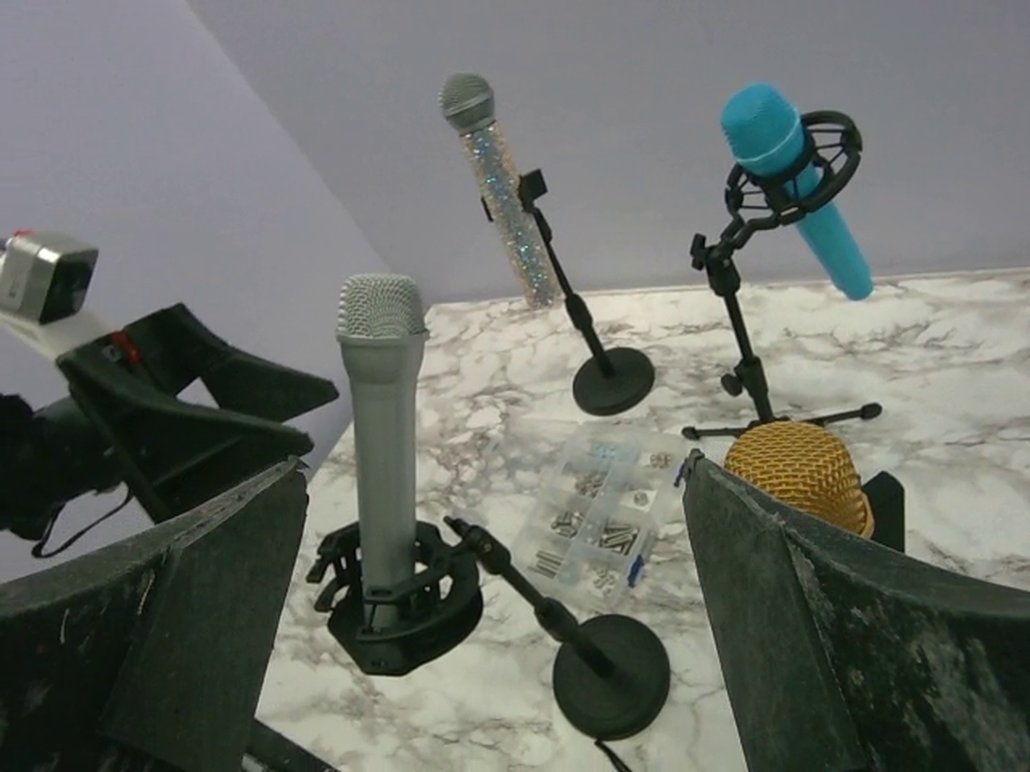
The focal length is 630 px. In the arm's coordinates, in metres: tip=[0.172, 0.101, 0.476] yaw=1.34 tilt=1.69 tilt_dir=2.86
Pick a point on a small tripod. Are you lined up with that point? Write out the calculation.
Small tripod: at (713, 258)
Where the gripper would land if it went straight down: below the image
Gap right in the image ≈ 0.084 m
Gap up in the image ≈ 0.316 m
Image right, in the arm's axes = (cos(yaw), sin(yaw)) = (cos(1.34), sin(1.34)) = (0.229, 0.973)
Image up, in the arm's axes = (-sin(yaw), cos(yaw)) = (-0.973, 0.229)
Move = gap right · image right + gap up · image up = 0.084 · (0.229, 0.973) + 0.316 · (-0.973, 0.229) = (-0.288, 0.154) m
Target = tip + move = (0.172, 0.101) + (-0.288, 0.154) = (-0.116, 0.255) m
Distance to move = √((-0.288)² + 0.154²) = 0.327 m
Lined up (within 0.02 m)? 0.327 ≥ 0.02, so no
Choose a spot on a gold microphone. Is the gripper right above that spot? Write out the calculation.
Gold microphone: at (795, 462)
Where the gripper would land if it went straight down: below the image
Gap right in the image ≈ 0.070 m
Gap up in the image ≈ 0.034 m
Image right, in the arm's axes = (cos(yaw), sin(yaw)) = (cos(1.34), sin(1.34)) = (0.229, 0.973)
Image up, in the arm's axes = (-sin(yaw), cos(yaw)) = (-0.973, 0.229)
Move = gap right · image right + gap up · image up = 0.070 · (0.229, 0.973) + 0.034 · (-0.973, 0.229) = (-0.017, 0.076) m
Target = tip + move = (0.172, 0.101) + (-0.017, 0.076) = (0.155, 0.177) m
Distance to move = √((-0.017)² + 0.076²) = 0.078 m
Lined up (within 0.02 m)? 0.078 ≥ 0.02, so no
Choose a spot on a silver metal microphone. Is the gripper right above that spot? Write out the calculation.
Silver metal microphone: at (380, 322)
Where the gripper would land if it went straight down: below the image
Gap right in the image ≈ -0.092 m
Gap up in the image ≈ 0.166 m
Image right, in the arm's axes = (cos(yaw), sin(yaw)) = (cos(1.34), sin(1.34)) = (0.229, 0.973)
Image up, in the arm's axes = (-sin(yaw), cos(yaw)) = (-0.973, 0.229)
Move = gap right · image right + gap up · image up = -0.092 · (0.229, 0.973) + 0.166 · (-0.973, 0.229) = (-0.183, -0.052) m
Target = tip + move = (0.172, 0.101) + (-0.183, -0.052) = (-0.011, 0.049) m
Distance to move = √((-0.183)² + (-0.052)²) = 0.190 m
Lined up (within 0.02 m)? 0.190 ≥ 0.02, so no
